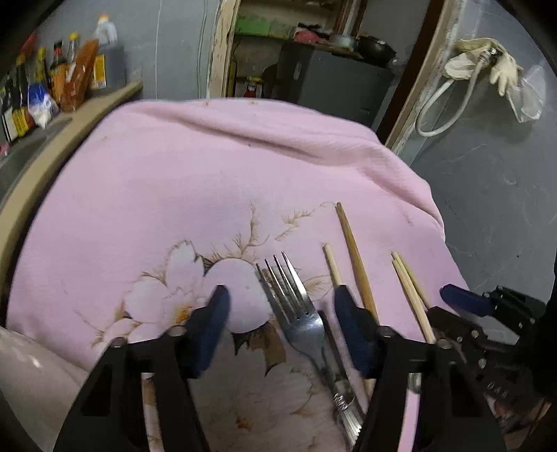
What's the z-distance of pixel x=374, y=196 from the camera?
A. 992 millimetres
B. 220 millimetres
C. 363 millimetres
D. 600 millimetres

B.

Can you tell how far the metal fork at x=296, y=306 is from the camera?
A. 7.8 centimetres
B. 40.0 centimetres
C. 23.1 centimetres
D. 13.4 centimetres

D.

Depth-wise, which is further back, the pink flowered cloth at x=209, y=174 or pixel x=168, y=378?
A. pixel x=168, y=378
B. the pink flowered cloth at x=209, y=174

B.

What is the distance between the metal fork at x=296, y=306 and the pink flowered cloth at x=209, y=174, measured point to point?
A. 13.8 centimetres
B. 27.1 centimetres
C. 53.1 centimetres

A.

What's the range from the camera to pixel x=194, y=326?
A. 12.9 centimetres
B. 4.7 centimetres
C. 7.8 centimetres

C.

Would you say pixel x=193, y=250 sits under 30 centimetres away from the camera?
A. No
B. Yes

B.

